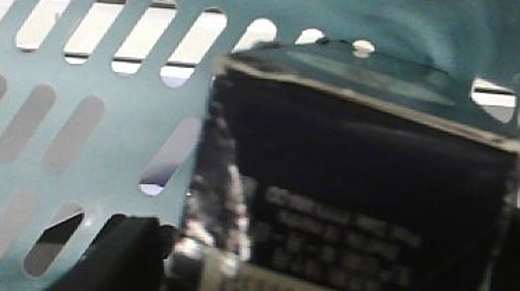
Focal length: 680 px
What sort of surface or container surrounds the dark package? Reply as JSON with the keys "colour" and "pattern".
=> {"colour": "teal", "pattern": "elongated slots"}
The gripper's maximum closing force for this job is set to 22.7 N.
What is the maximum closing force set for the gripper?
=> The gripper's maximum closing force is set to 22.7 N.
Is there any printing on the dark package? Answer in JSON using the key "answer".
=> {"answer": "yes"}
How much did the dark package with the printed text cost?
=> I can't tell what the package cost from this photo.
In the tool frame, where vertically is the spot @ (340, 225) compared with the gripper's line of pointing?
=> 0.025 m up.
